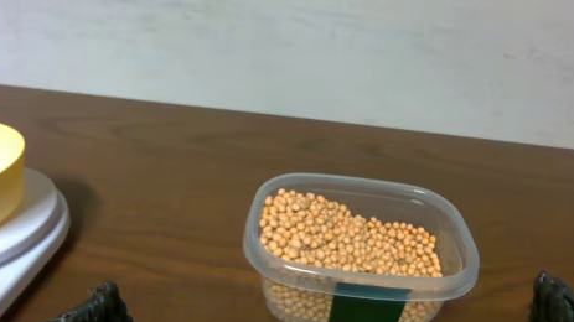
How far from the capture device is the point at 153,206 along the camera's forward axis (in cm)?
40.5

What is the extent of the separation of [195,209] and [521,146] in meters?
0.521

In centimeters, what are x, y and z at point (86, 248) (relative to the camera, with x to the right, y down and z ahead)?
(-16.7, 7.4, 34.8)

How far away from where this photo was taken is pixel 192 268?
13.10 inches

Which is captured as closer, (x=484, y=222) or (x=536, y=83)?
(x=484, y=222)

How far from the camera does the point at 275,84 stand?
1.963 ft

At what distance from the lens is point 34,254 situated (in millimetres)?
302

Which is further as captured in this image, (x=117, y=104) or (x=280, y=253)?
(x=117, y=104)

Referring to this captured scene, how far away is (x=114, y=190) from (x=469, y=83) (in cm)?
49.8

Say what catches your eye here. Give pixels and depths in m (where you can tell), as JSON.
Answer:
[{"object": "green label", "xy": [365, 311], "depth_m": 0.254}, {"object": "clear container", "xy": [463, 259]}]

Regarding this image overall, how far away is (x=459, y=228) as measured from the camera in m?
0.283

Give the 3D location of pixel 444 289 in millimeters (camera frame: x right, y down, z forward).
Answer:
(95, 77, 232)

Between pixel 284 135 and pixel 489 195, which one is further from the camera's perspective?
pixel 284 135

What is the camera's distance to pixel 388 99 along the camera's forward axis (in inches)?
23.71

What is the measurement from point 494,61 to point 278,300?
49.3cm

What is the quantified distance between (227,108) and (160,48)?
12.1 cm

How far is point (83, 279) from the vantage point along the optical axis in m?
0.319

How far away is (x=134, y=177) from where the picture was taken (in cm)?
45.0
